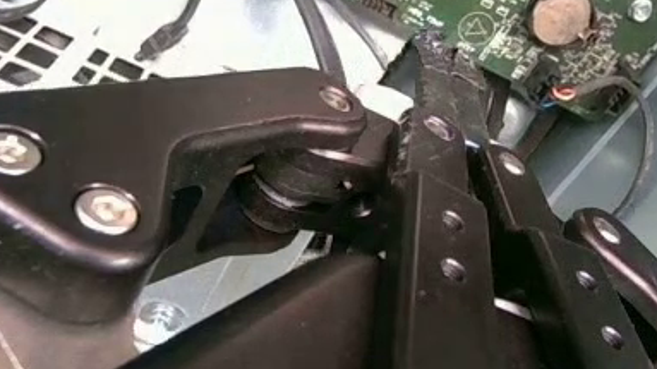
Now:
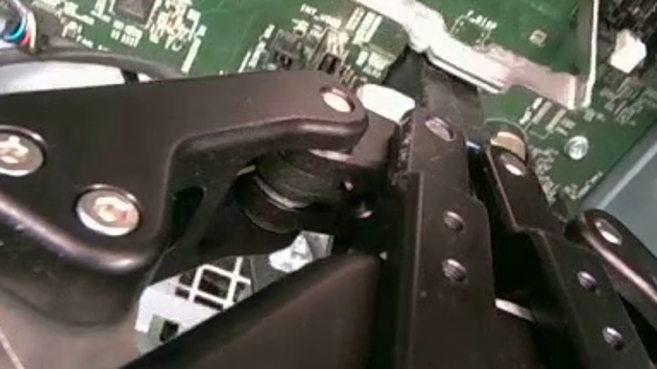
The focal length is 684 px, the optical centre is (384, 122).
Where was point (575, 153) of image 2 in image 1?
[639, 16]
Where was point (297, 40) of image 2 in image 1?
out of view
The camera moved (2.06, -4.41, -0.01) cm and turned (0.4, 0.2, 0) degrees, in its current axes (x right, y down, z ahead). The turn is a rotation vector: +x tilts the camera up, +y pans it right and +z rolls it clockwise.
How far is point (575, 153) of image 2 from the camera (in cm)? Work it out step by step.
In image 1: (639, 16)
Lens distortion: small
Corrected for the turn = (639, 16) rotated by (-0.4, -0.2, 0) degrees = (636, 21)
Shift in y = 21 - 153 = -132 px
Pixels from centre = 21 - 122 = -101 px
Depth = (focal length * move down - pixels from centre * move ahead) / shift = (684 * (-4.41) - (-101) * (-0.01)) / (-132) = (-3016.44 - 1.01) / (-132) = -3017.45 / (-132) = 22.9 cm
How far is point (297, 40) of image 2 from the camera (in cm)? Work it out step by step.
In image 1: out of view, so can't triangulate
Depth by eye: about 20.8 cm
